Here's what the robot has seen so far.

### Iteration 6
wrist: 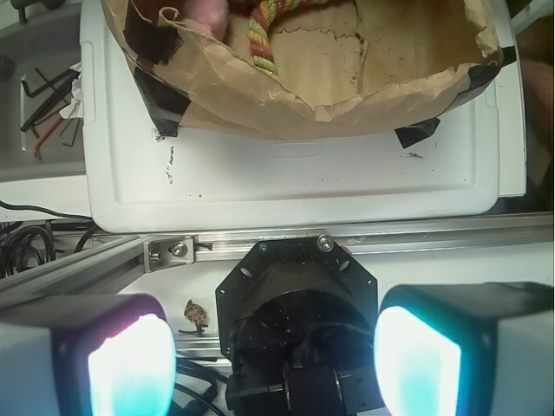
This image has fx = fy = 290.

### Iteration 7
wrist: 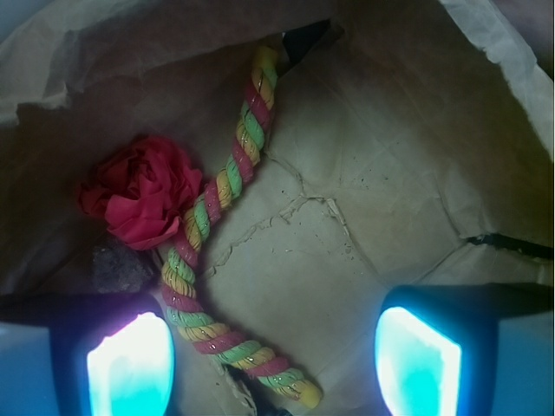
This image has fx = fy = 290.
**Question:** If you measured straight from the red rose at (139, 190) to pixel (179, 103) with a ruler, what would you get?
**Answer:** I get 5.6 centimetres.

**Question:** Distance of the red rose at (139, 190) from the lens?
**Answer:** Somewhere near 13.2 centimetres.

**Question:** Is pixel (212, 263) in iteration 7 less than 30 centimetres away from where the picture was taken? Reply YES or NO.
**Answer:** YES.

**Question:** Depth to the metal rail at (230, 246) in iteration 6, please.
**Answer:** 27.1 centimetres, roughly.

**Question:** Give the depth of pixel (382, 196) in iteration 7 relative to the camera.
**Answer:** Approximately 16.6 centimetres.

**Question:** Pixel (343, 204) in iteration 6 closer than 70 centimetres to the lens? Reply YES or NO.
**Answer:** YES.

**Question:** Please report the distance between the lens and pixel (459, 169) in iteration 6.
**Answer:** I'd say 27.4 centimetres.

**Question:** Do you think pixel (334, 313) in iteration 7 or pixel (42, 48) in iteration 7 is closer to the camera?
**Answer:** Pixel (42, 48) in iteration 7 is closest.

